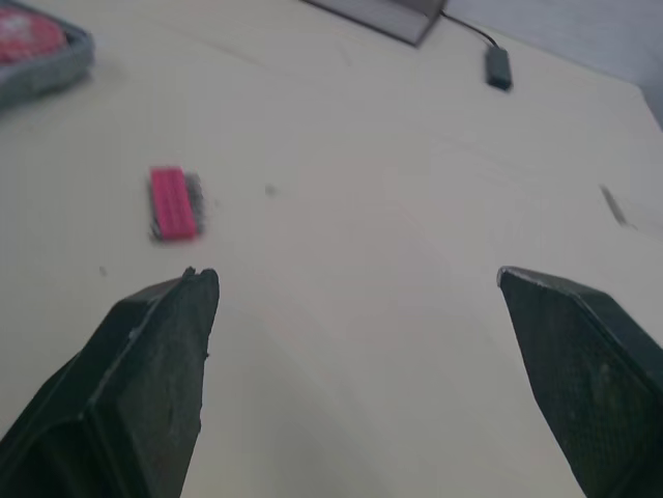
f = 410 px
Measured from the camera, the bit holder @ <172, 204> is 224 mm away.
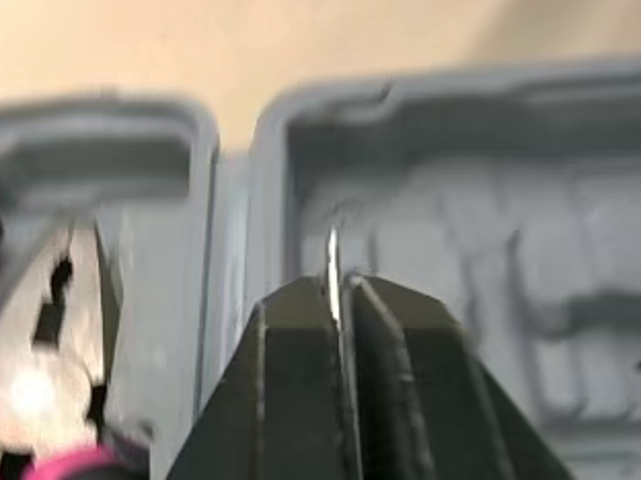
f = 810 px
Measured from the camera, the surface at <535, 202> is 167 mm away.
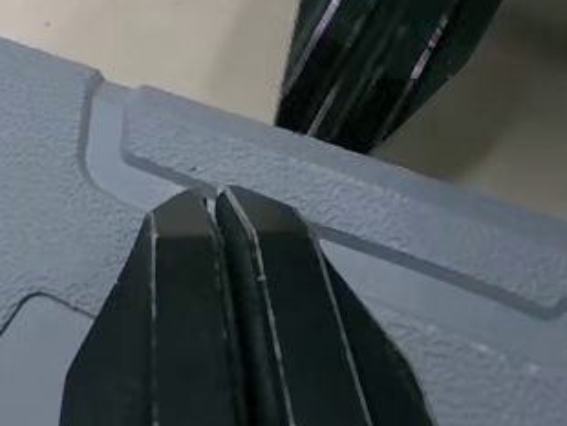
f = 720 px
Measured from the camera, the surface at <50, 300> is 93 mm away.
